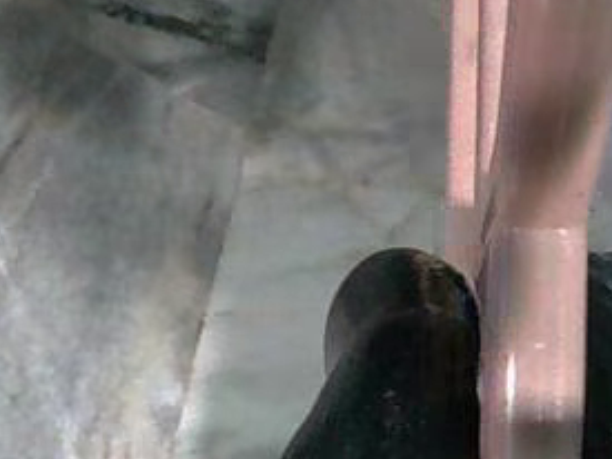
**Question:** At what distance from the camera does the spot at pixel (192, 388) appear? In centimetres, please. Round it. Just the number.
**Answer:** 82

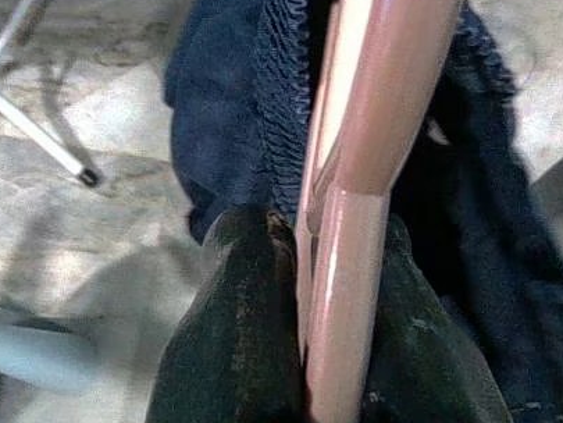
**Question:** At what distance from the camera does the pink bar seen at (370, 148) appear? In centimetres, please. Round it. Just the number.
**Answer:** 6

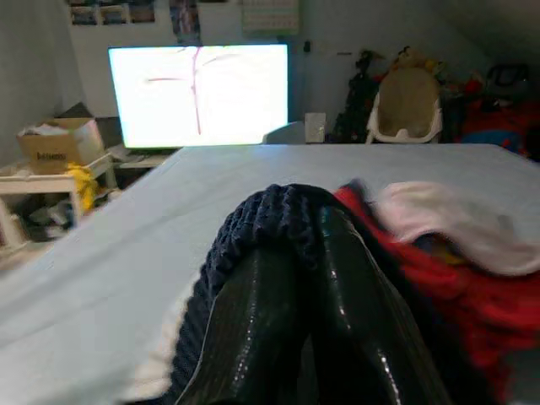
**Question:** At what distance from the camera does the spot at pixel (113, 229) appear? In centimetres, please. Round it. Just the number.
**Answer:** 42

